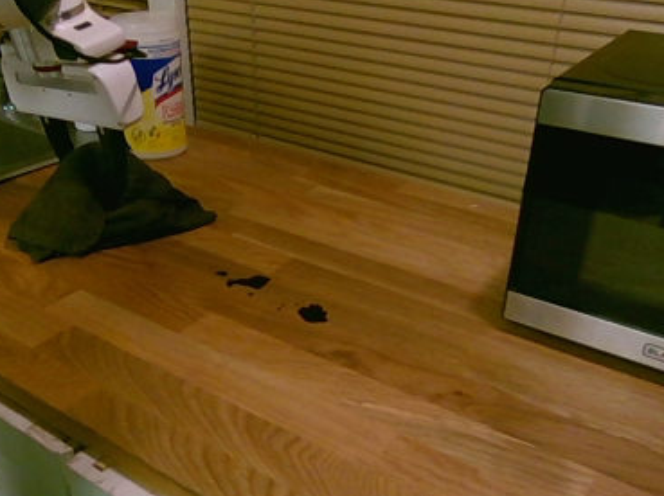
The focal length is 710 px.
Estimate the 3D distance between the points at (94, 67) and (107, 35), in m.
0.04
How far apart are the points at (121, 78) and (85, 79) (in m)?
0.04
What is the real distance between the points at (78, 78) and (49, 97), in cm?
6.7
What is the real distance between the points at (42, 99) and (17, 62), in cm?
4.9
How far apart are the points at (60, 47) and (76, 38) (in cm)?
2.2
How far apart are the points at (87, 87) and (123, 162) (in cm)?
10.1
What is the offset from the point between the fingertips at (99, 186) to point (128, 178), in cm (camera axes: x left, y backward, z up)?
-4.3, 3.1, 0.4
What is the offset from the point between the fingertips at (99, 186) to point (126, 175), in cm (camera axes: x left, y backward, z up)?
-4.2, 3.7, 0.8
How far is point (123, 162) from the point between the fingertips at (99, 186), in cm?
6.8
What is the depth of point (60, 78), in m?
0.80
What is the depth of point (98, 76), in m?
0.74
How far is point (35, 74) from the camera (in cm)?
82.3
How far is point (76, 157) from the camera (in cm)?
90.7
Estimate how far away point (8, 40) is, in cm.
83.9
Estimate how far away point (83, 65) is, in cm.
74.7
